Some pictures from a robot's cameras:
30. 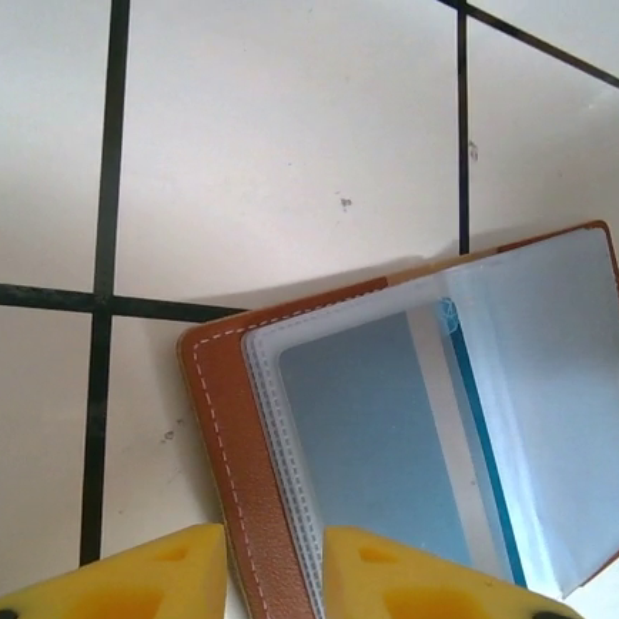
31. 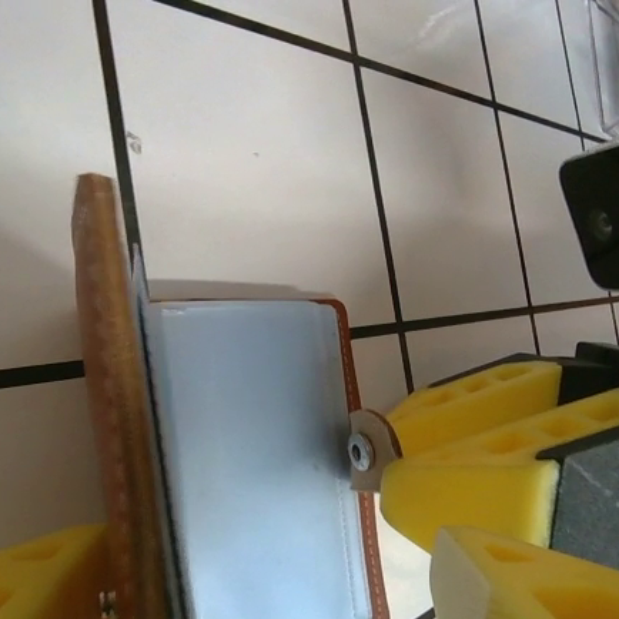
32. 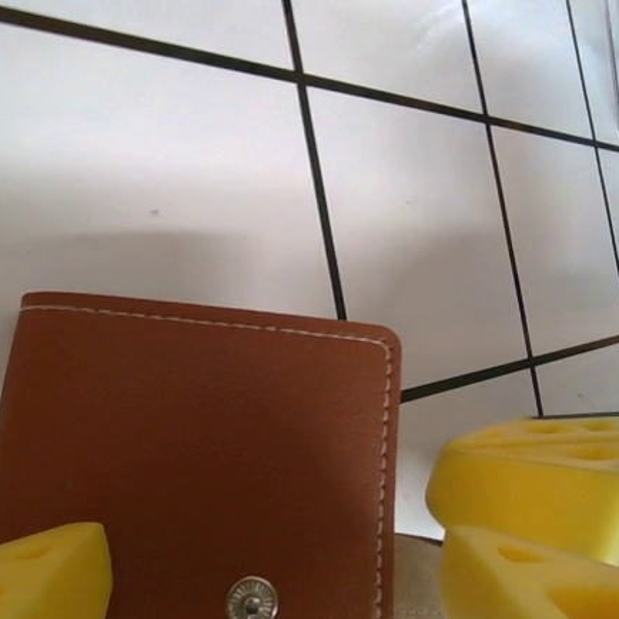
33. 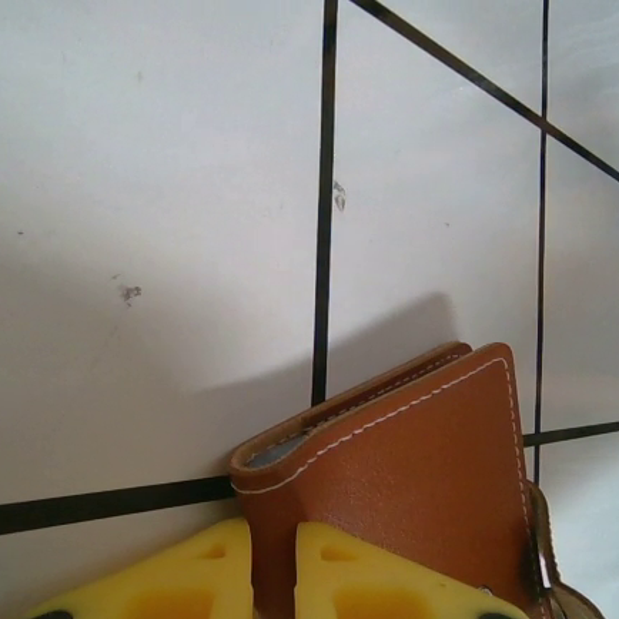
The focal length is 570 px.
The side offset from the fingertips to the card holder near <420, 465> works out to 2.7 centimeters right.
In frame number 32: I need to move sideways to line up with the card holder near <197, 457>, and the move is 1.3 centimeters left.
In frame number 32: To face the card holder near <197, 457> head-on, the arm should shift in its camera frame up.
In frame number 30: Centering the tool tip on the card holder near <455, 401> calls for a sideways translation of 4.5 centimeters right.
